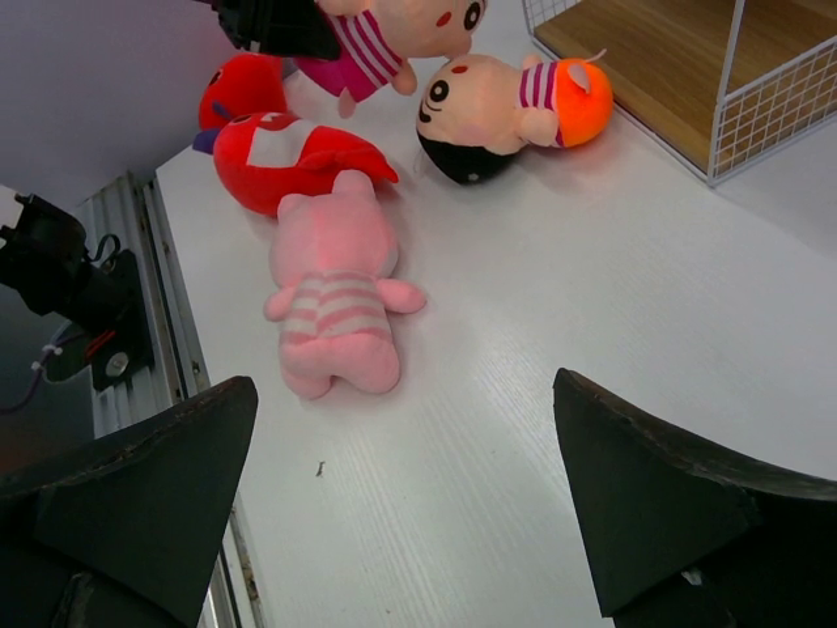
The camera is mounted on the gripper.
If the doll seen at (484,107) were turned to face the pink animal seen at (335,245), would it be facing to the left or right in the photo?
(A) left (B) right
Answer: (A) left
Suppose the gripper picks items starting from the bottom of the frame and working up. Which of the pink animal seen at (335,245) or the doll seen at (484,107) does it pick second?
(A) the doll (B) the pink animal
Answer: (A) the doll
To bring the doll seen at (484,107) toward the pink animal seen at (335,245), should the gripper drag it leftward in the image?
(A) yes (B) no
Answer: (A) yes
